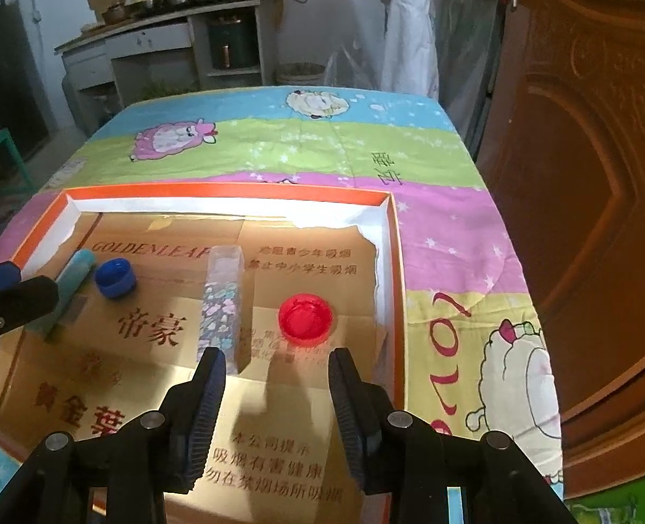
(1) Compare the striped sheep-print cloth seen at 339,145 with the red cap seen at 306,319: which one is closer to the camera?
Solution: the red cap
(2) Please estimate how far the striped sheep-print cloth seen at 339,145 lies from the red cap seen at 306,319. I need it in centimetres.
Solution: 22.4 centimetres
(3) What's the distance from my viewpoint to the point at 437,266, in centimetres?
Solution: 23.2 centimetres
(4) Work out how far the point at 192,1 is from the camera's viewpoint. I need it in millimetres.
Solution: 1096 millimetres
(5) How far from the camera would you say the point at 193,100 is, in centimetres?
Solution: 44.8 centimetres
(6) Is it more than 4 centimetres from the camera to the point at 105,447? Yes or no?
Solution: yes
